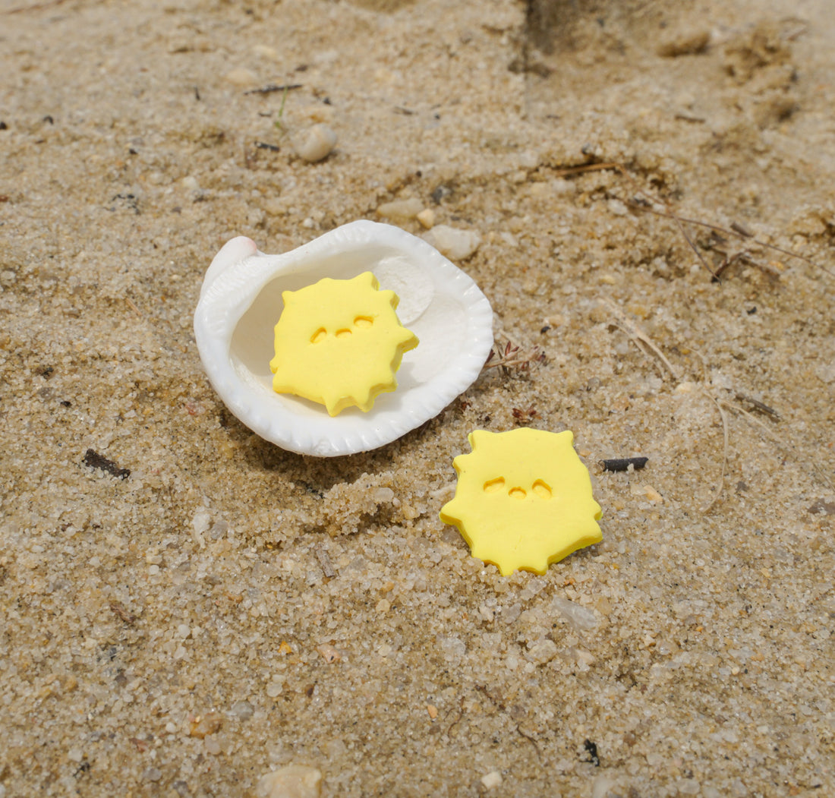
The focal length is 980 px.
**Judging by the image, how wide do you think the yellow polymer clay charm at (523, 499) is?**
25 mm

**What is the length of the dark twig at (274, 89) at its widest or tallest, whichever is longer?**
13 mm

**Which one is more distant from the lens: the yellow polymer clay charm at (523, 499) or the dark twig at (274, 89)?**
the dark twig

**Jaw opening for the white seashell at (340, 256)?**
48 mm

**Tell me the distance from the viewpoint to the white seashell at (340, 256).**
162 mm

